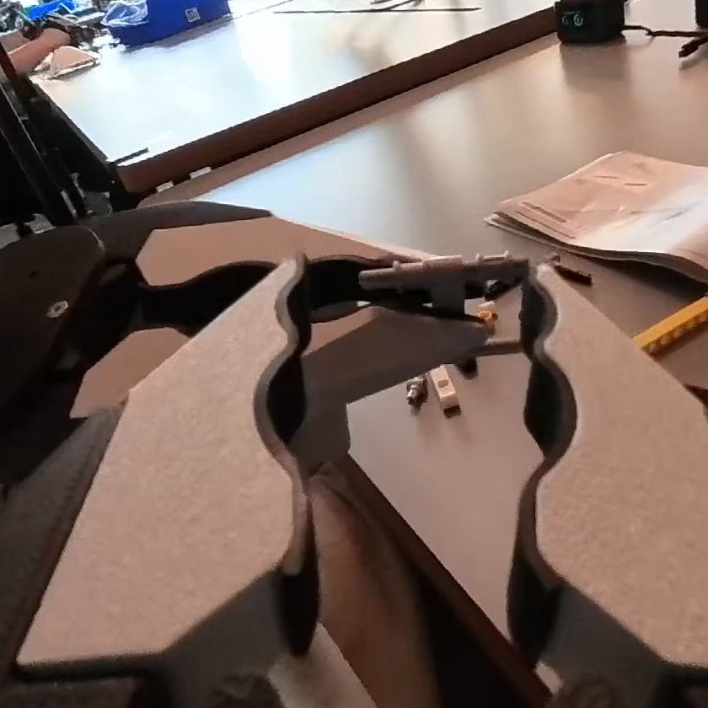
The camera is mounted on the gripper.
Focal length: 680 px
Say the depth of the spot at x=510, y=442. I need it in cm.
Approximately 28.4cm

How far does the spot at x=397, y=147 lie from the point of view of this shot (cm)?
Approximately 64.8cm

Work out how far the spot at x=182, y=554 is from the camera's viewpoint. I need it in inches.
Approximately 3.0in

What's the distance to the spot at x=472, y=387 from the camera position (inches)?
Approximately 12.6in

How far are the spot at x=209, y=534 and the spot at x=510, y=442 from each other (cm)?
Approximately 22.3cm

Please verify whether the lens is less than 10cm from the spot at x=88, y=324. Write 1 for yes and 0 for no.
0

